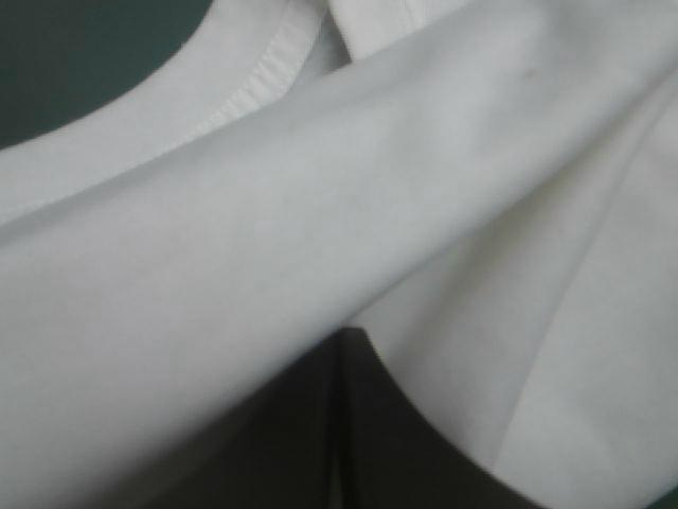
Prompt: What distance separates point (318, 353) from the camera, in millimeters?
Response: Around 102 millimeters.

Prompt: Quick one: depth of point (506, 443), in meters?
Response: Around 0.131 meters.

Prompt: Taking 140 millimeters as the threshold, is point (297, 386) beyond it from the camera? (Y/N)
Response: N.

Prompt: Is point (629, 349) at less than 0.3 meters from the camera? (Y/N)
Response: Y.

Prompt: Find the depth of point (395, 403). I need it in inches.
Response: Around 3.3 inches.

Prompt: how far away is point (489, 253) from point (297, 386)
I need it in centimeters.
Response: Around 7.2 centimeters.

